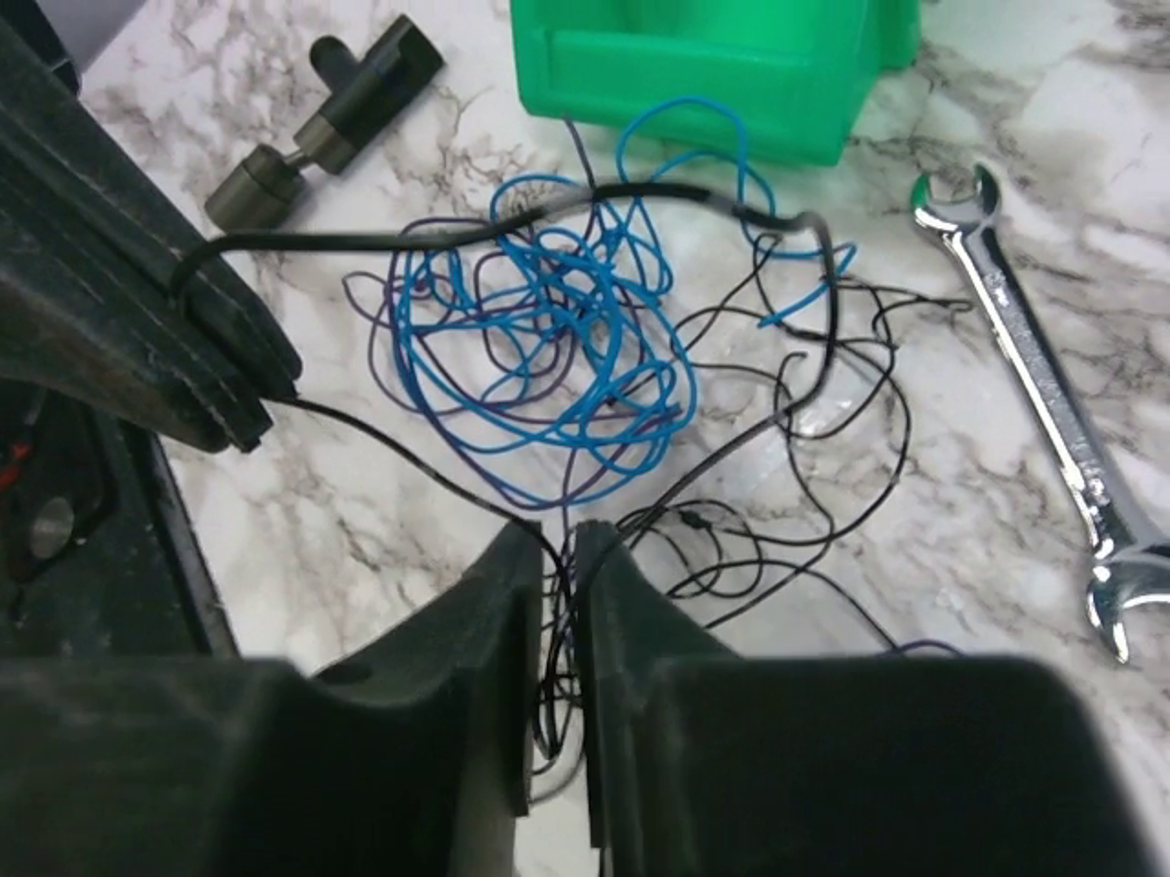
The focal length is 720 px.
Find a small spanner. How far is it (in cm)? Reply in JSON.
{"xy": [1130, 549], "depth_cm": 17.3}
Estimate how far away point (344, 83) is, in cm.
32.0
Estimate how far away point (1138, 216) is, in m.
0.196
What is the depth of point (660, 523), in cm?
22.8
